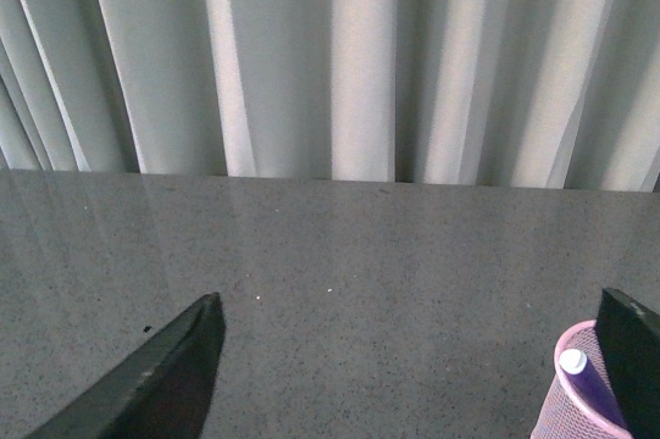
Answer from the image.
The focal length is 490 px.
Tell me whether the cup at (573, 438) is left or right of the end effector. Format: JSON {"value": "right"}
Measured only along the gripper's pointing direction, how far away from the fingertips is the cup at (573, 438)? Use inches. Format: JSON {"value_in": 3.8}
